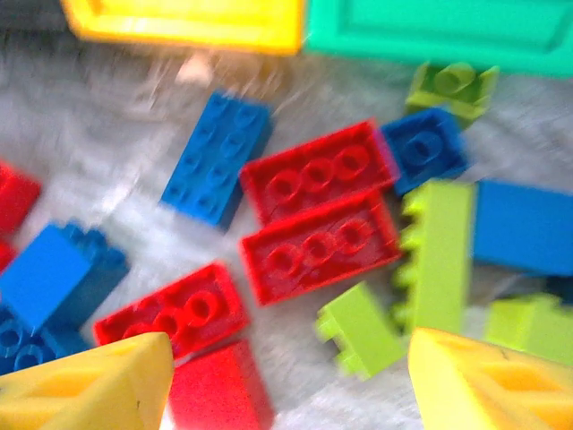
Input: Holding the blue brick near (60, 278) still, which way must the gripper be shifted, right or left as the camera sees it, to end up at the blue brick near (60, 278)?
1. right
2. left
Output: 2
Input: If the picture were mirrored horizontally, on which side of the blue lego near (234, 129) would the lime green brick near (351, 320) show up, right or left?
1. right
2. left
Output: 2
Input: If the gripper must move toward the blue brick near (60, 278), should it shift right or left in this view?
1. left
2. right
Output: 1
